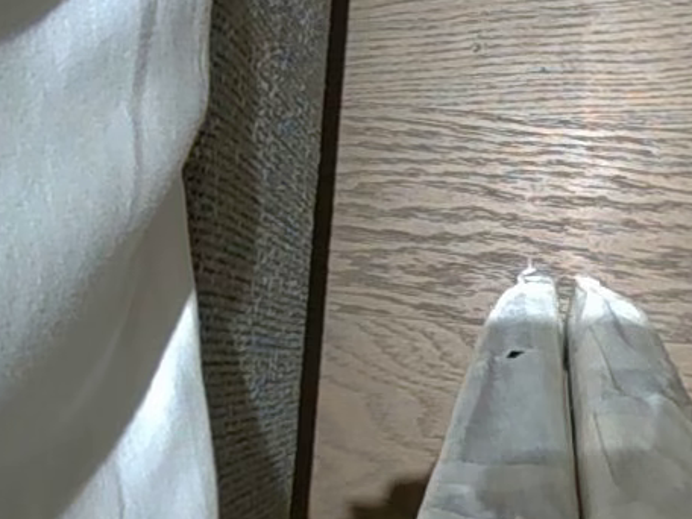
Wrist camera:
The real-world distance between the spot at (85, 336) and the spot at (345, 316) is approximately 39 cm.
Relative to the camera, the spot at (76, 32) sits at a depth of 22 cm.
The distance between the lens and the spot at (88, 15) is 23 cm.
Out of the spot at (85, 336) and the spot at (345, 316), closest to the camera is the spot at (85, 336).
